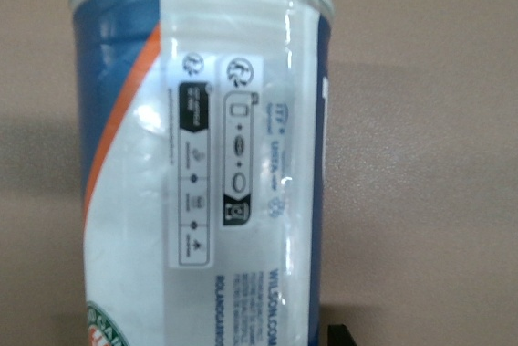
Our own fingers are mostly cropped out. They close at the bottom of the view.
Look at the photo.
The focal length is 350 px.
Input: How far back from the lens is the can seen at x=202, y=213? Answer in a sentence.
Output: I'd estimate 80 mm.
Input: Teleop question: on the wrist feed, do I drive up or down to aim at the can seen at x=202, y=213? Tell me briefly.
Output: In the picture, up.
